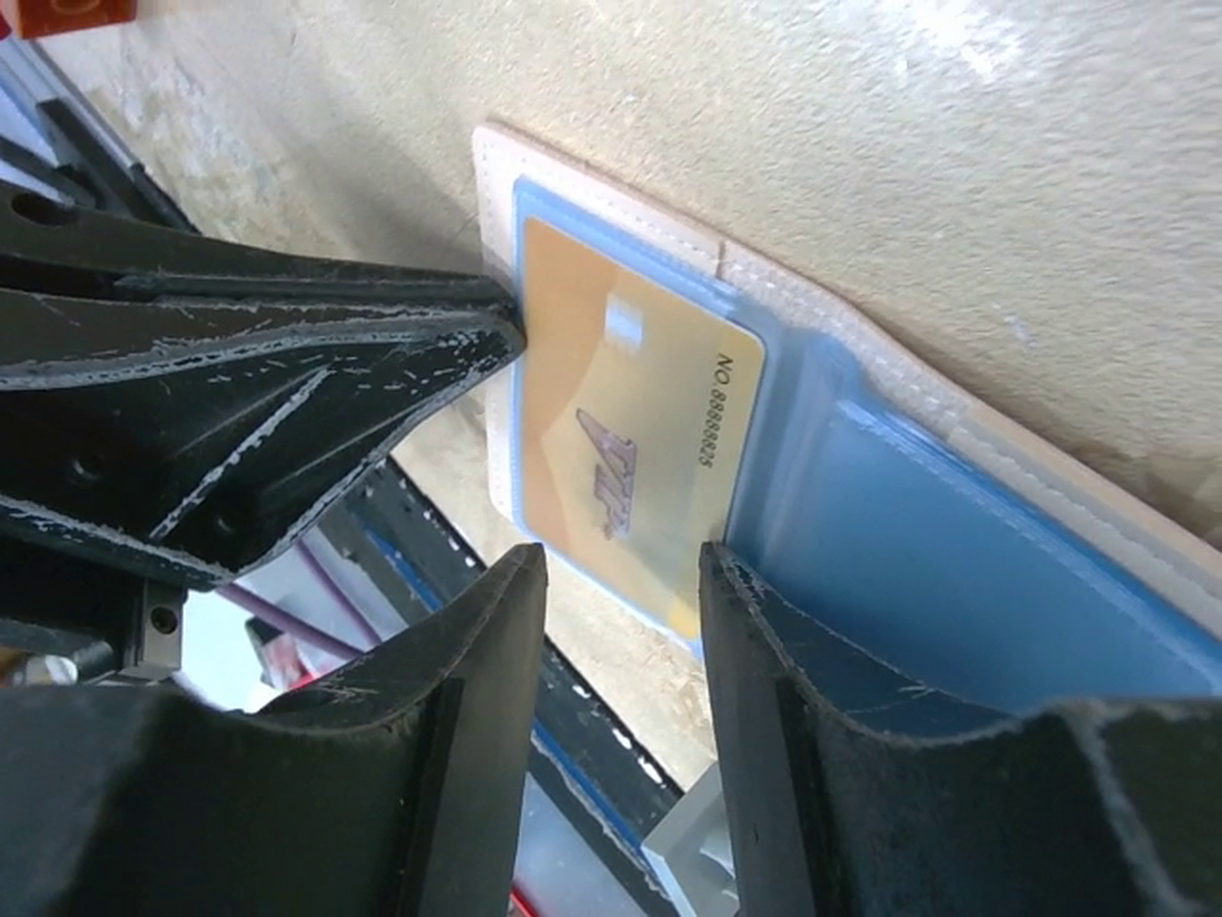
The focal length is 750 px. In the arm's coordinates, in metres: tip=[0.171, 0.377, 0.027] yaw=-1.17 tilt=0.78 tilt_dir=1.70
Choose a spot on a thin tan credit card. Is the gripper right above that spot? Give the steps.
Thin tan credit card: pixel (638, 381)
Going straight down, the gripper lands at: (667, 524)
Error right in the picture ≈ -0.007 m
Error up in the picture ≈ 0.033 m
Picture right, in the arm's axes = (cos(yaw), sin(yaw)) = (cos(-1.17), sin(-1.17)) = (0.390, -0.921)
Picture up, in the arm's axes = (-sin(yaw), cos(yaw)) = (0.921, 0.390)
Move = error right * picture right + error up * picture up = -0.007 * (0.390, -0.921) + 0.033 * (0.921, 0.390) = (0.028, 0.019) m
New position = tip + move = (0.171, 0.377) + (0.028, 0.019) = (0.199, 0.396) m
Distance to move = sqrt(0.028^2 + 0.019^2) = 0.034 m
Lined up (within 0.02 m)? 0.034 >= 0.02, so no
